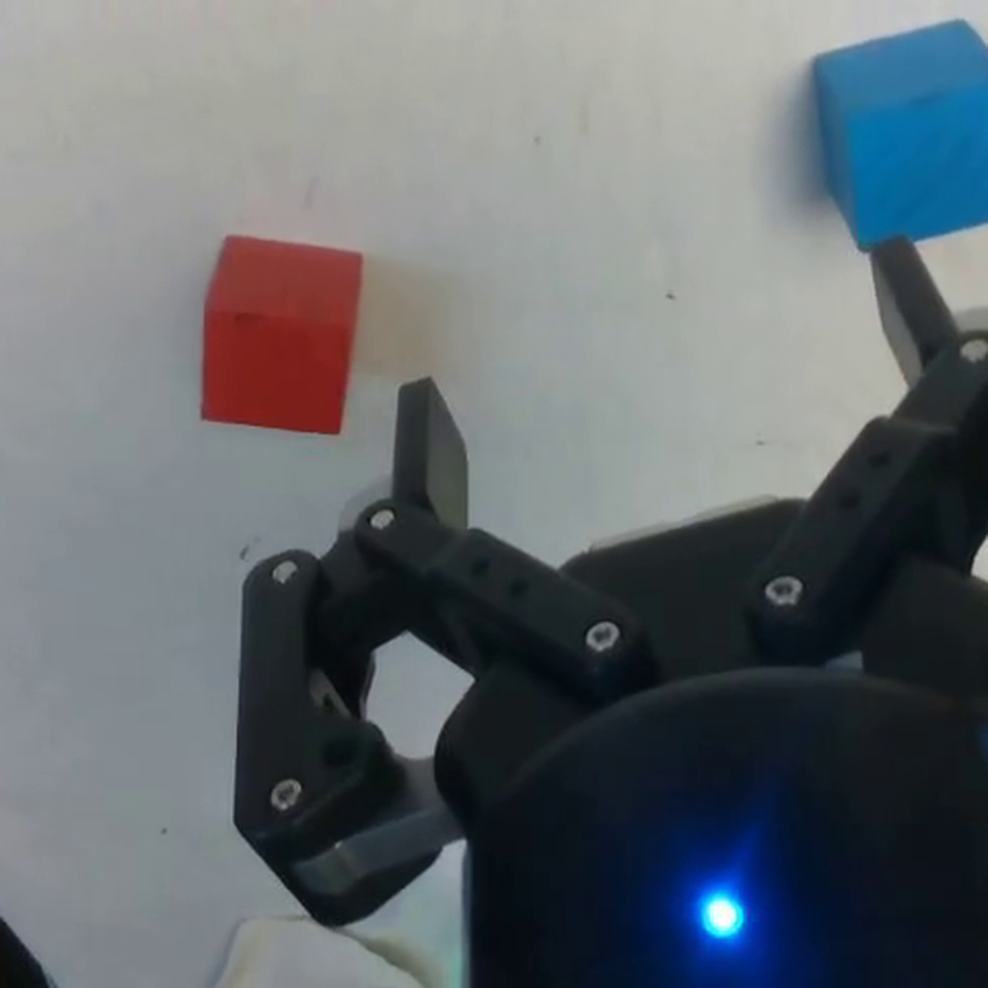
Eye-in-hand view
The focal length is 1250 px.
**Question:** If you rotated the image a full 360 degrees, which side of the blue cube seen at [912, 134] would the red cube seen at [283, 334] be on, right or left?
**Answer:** left

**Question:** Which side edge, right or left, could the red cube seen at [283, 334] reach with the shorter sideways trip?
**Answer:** left

